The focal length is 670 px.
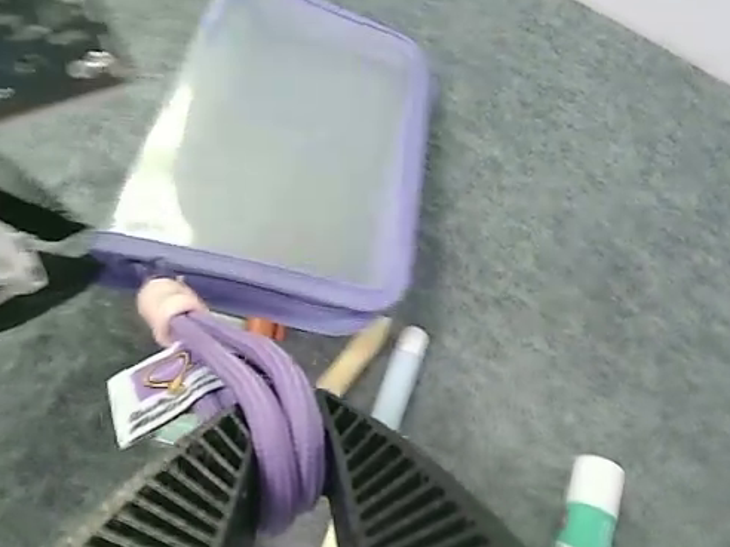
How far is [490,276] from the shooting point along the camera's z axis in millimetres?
330

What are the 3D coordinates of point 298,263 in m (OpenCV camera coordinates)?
(-0.030, -0.005, 0.306)

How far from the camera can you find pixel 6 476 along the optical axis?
0.810 feet

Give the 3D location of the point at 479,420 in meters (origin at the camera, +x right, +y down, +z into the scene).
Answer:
(0.050, 0.064, 0.288)

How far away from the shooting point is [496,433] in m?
0.286

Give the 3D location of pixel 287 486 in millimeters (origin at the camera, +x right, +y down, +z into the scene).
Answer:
(-13, 37, 114)

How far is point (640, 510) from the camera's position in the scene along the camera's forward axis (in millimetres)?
278

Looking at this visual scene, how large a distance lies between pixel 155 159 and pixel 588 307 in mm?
222

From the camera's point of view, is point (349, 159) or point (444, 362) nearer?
point (444, 362)

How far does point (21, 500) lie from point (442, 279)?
0.200 m

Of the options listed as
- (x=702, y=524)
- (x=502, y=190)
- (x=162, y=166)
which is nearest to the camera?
(x=702, y=524)

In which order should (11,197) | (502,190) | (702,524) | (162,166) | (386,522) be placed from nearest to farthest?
(386,522)
(11,197)
(702,524)
(162,166)
(502,190)

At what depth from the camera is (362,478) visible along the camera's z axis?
109mm

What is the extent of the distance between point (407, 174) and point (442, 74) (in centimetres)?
9.8

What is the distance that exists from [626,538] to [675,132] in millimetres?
248

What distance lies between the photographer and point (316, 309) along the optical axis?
0.266 meters

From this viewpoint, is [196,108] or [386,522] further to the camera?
[196,108]

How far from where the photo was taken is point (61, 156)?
12.92 inches

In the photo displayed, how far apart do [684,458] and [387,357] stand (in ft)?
0.448

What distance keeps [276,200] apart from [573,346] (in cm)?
15.7

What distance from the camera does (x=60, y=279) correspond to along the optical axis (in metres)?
0.230

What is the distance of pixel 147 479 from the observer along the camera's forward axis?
0.100 meters
